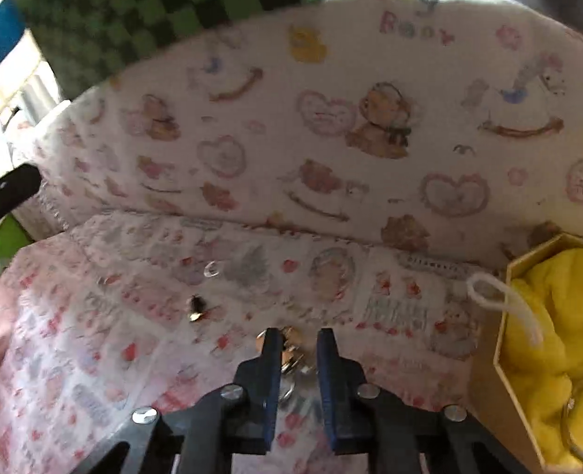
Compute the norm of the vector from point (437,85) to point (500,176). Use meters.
0.052m
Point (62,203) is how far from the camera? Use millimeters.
328mm
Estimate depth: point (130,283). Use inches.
7.9in
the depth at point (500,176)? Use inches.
4.1in
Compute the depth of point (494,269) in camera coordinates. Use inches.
5.6in
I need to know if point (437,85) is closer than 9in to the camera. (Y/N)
Y
